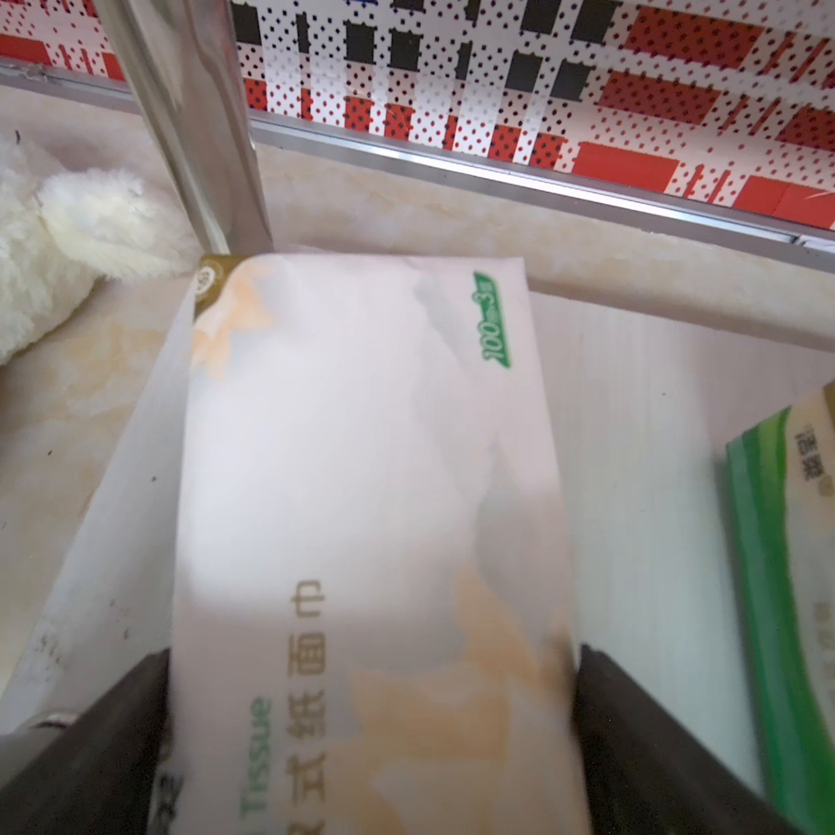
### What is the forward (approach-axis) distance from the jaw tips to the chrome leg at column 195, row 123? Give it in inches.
about 3.1 inches

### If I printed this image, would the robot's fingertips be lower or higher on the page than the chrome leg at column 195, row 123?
lower

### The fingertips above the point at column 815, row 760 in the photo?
yes

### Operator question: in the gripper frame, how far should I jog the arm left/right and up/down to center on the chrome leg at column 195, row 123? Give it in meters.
left 0.046 meters, then up 0.096 meters

